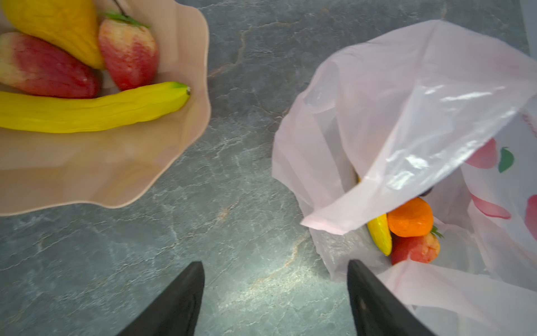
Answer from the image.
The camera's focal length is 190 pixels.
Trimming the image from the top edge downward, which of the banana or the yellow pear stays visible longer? The banana.
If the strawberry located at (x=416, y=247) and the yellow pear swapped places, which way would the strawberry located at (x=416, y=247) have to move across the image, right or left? Left.
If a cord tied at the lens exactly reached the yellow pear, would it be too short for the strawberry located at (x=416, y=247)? Yes.
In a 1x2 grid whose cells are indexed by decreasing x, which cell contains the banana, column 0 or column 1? Column 0.
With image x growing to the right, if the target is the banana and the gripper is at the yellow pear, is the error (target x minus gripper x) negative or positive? Positive.
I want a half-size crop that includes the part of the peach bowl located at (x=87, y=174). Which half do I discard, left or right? Right.
